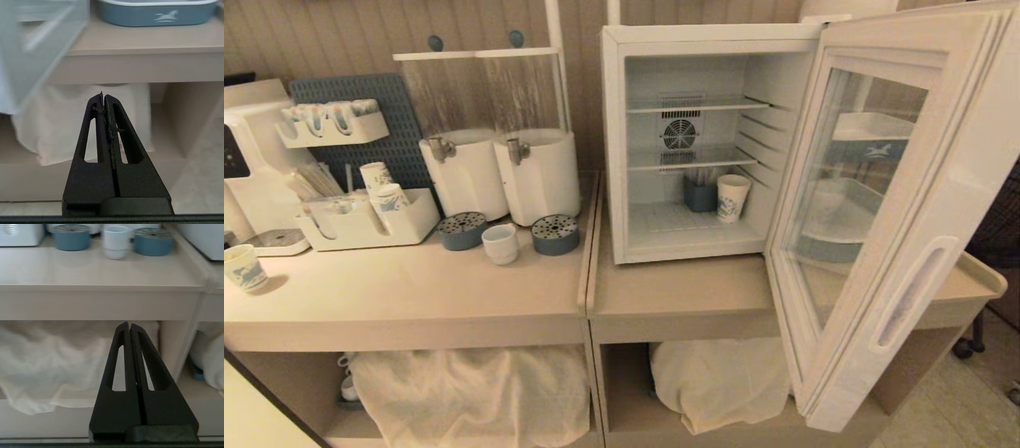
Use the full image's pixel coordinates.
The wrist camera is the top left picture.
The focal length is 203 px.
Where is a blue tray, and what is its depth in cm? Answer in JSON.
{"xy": [157, 13], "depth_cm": 52.2}
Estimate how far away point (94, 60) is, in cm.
48.2
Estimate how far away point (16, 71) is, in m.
0.257
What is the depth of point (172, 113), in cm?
90.8
